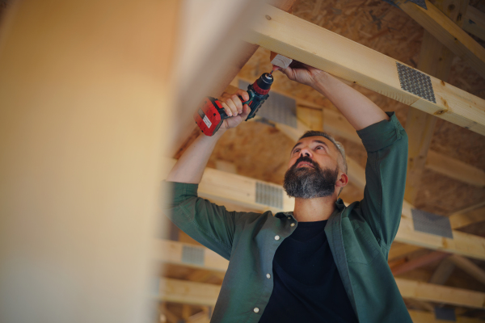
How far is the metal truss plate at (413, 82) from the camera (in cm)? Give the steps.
Opposite edges: (396, 61), (435, 103)
True size ≈ 20.4 cm
Size in pixels = √((435 - 396)² + (103 - 61)²) = 57 px
Focal length ≈ 350 px
Depth = focal length · true size / size in pixels = 350 · 20.4 / 57 = 125.3 cm
